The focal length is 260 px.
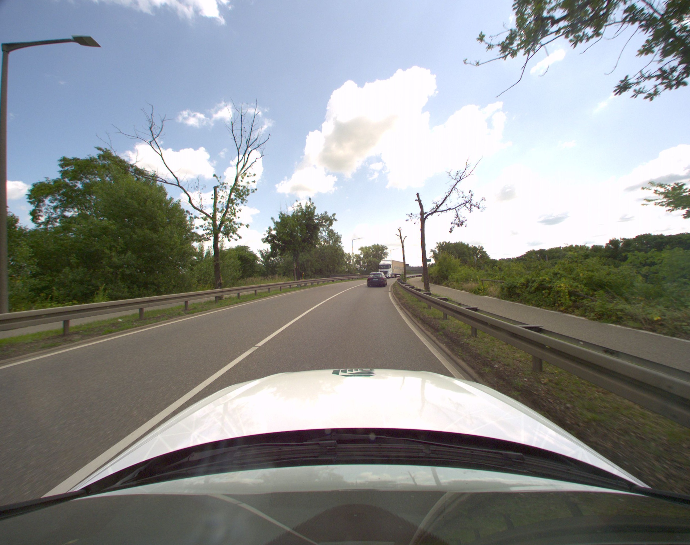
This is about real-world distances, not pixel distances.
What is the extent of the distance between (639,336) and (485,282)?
885cm

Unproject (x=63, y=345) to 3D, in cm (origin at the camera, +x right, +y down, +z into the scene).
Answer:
(-591, 152, 533)

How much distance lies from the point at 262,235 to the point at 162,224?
986cm

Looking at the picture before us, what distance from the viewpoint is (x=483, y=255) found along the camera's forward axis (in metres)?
30.2

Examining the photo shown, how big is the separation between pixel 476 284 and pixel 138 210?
18760 millimetres

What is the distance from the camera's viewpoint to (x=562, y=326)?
611cm

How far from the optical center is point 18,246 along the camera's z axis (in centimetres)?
1116

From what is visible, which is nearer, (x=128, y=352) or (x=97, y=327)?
(x=128, y=352)

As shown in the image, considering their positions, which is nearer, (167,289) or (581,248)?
(581,248)

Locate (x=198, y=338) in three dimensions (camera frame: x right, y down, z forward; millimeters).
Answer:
(-3528, 1552, 6020)

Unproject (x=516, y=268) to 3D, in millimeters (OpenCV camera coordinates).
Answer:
(8748, -136, 13560)

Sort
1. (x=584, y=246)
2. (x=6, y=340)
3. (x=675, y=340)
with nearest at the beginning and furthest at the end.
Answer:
(x=675, y=340)
(x=6, y=340)
(x=584, y=246)

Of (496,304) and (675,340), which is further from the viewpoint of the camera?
(496,304)

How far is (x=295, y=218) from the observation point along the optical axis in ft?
80.9

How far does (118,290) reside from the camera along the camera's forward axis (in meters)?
13.7

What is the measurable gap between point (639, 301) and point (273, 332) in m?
9.20

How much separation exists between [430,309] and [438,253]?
14480mm

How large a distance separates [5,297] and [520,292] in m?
18.5

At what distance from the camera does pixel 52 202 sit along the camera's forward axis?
78.6 feet

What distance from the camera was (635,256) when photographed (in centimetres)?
716

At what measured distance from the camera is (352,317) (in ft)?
29.3

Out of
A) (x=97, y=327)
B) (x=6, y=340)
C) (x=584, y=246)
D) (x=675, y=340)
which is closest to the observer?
(x=675, y=340)

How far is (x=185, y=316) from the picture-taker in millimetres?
8809
